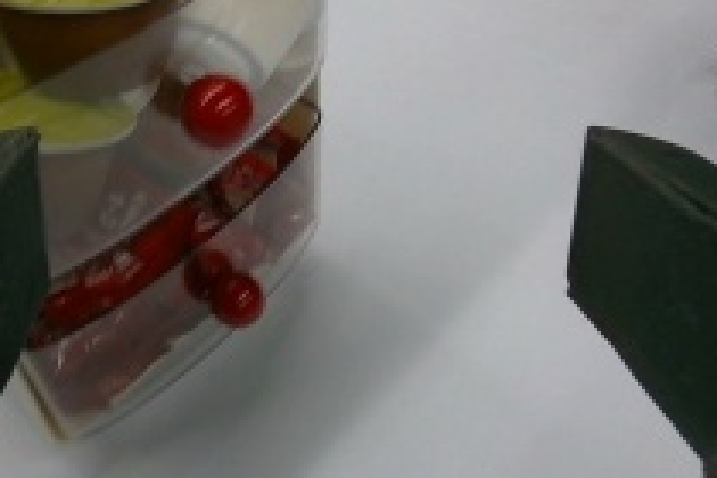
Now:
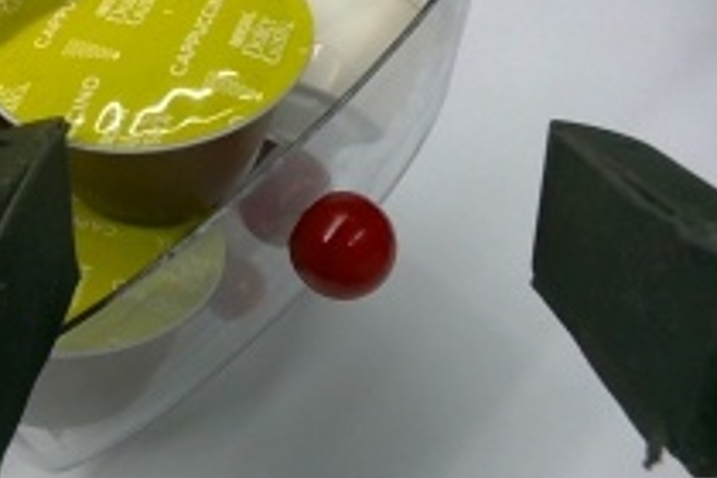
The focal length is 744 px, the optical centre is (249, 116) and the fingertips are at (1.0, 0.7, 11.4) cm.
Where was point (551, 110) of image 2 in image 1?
[499, 166]
